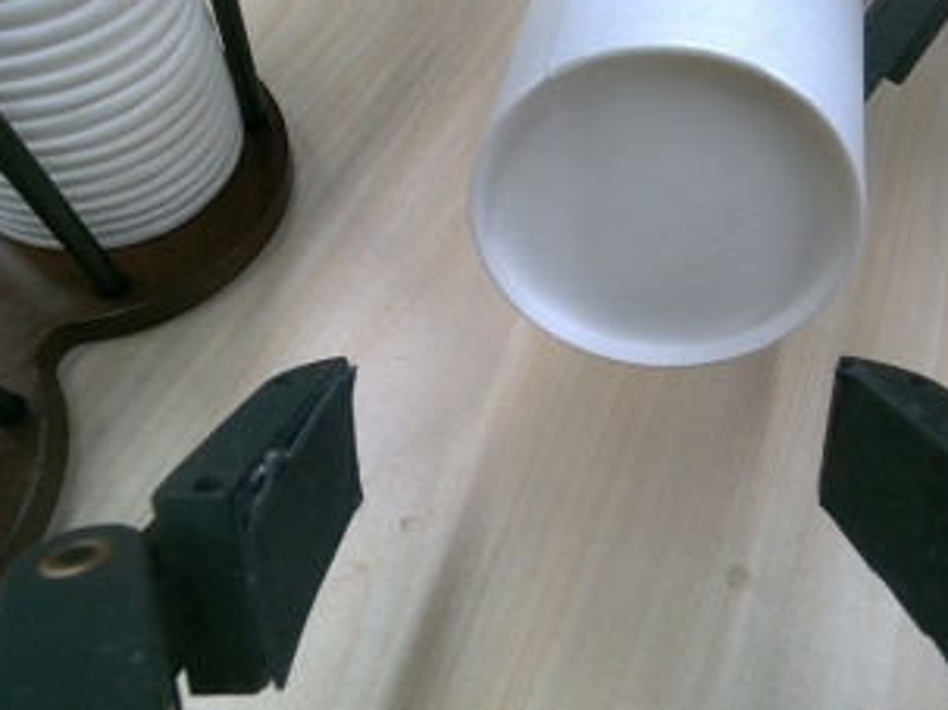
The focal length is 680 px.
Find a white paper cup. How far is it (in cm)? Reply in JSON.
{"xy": [667, 182], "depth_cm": 9.2}
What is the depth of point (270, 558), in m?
0.070
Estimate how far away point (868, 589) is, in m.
0.175
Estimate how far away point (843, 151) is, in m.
0.082
